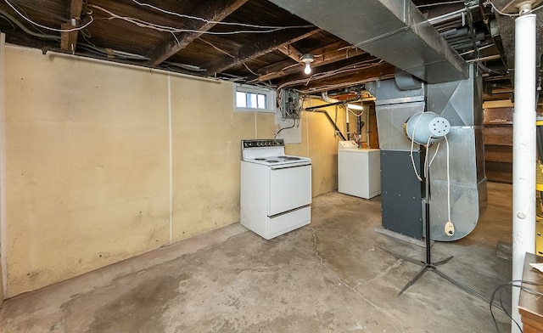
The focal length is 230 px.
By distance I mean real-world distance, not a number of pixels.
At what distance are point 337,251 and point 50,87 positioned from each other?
314 centimetres

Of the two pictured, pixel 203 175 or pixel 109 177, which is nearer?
pixel 109 177

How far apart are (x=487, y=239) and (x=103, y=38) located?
460cm

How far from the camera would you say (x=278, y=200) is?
2.91 m

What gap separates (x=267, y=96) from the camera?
12.3 feet

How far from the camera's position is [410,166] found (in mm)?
2682

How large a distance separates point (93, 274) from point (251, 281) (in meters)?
1.53

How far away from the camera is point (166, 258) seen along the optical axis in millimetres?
2455

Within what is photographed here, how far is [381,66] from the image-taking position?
2.76 meters

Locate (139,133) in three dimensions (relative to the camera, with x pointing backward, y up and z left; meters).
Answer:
(-2.49, 0.35, 1.43)

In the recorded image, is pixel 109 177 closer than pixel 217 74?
Yes

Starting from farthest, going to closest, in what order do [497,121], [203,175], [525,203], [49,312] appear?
[497,121]
[203,175]
[49,312]
[525,203]

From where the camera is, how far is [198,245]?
2727 mm

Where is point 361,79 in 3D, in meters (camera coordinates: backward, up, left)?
(-3.00, 1.13, -1.18)

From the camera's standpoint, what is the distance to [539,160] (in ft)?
6.36

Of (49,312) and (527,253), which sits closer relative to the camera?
(527,253)

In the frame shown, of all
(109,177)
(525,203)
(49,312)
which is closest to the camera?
(525,203)

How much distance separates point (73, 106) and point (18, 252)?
4.30ft

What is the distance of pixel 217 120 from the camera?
10.2 feet

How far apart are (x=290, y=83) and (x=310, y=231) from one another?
2089 mm

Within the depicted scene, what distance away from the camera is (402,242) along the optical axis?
8.90ft

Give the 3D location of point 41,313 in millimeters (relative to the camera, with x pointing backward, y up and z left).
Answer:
(-1712, -1088, 1706)

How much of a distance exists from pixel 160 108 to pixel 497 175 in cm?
767
